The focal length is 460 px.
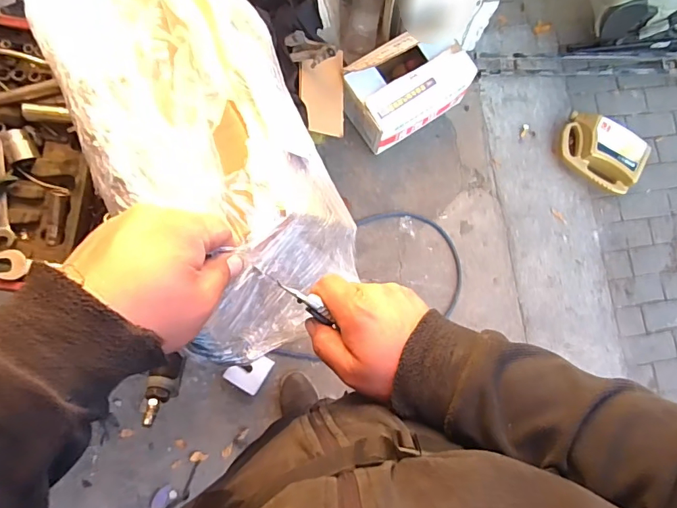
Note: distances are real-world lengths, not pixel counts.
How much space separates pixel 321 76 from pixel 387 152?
0.328 meters

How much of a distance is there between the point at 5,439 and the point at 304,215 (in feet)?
0.853

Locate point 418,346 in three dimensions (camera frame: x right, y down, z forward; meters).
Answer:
(0.066, 0.075, 0.371)

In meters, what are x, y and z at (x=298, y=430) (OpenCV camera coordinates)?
(-0.032, 0.148, 0.389)

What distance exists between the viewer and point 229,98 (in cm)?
40.8

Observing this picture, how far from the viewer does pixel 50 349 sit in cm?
24.6

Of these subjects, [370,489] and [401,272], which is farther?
[401,272]

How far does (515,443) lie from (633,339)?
4.885 feet

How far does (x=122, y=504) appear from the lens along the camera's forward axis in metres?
1.346

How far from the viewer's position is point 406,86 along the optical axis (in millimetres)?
1318

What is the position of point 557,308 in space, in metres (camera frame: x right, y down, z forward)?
(0.731, 0.180, 1.471)

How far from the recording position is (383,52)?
1.306 metres

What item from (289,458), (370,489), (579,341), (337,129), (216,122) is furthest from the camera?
(579,341)

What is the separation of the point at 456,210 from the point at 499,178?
18.8 cm

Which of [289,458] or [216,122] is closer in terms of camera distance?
[289,458]

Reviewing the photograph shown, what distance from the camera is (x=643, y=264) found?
1556 mm

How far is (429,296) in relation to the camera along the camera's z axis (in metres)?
1.461

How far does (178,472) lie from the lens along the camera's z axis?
1362mm

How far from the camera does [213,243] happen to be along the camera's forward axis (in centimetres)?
32.7

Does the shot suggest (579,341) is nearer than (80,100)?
No

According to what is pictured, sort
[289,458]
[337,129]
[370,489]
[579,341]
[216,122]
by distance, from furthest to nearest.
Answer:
[579,341], [337,129], [216,122], [289,458], [370,489]

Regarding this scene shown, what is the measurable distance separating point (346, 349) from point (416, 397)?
7.0cm

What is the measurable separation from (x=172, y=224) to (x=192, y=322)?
0.205ft
